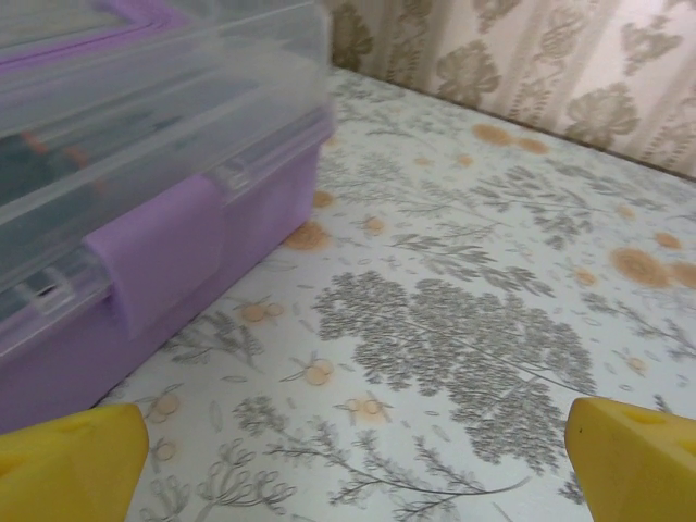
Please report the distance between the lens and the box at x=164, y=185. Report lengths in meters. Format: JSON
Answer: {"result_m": 0.150}
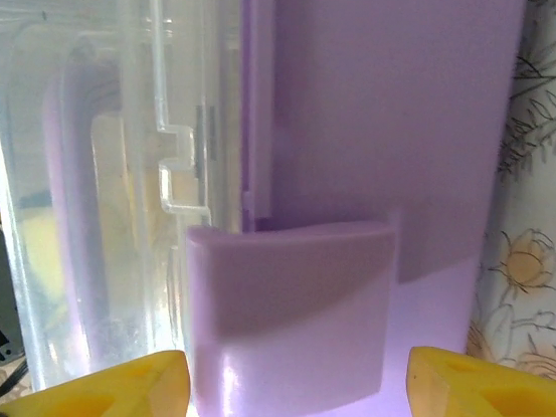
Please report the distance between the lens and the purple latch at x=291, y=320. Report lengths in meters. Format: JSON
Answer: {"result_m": 0.085}
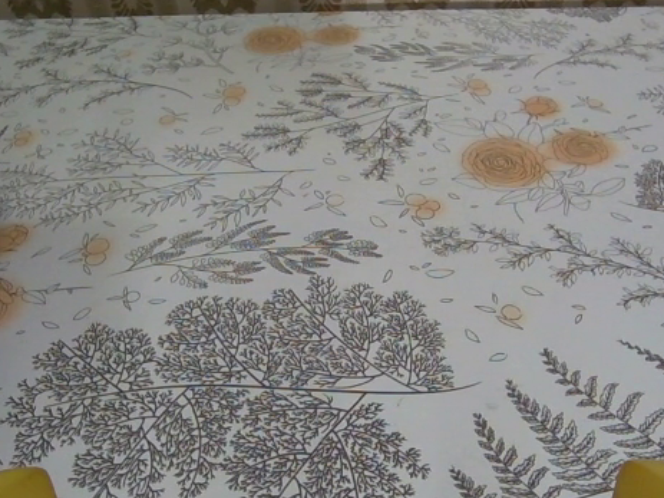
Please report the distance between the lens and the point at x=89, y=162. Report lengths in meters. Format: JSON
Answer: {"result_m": 0.286}
